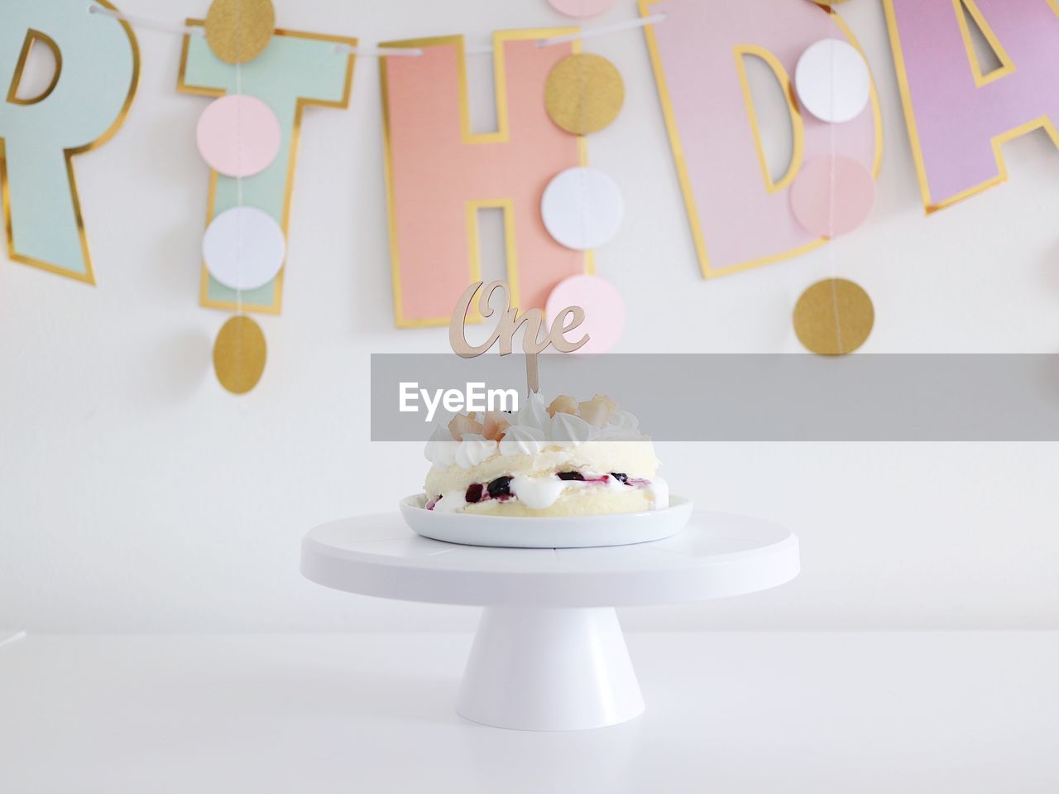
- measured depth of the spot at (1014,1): 1157 mm
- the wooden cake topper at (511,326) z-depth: 914 mm
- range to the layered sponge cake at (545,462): 864 mm
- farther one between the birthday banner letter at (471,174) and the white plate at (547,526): The birthday banner letter
